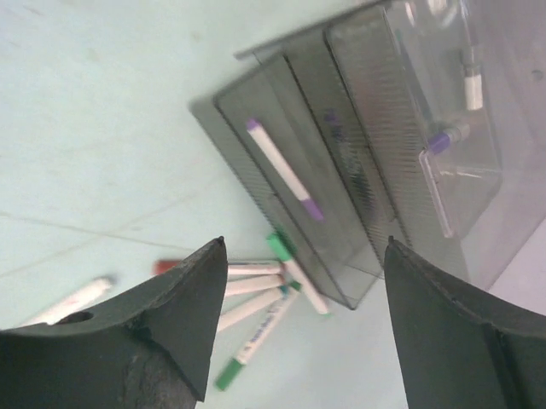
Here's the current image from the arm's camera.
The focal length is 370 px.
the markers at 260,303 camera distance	355 mm.
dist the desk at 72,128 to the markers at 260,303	213 mm.
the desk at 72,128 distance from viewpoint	264 mm.
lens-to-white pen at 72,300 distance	278 mm.
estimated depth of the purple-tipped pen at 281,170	342 mm.
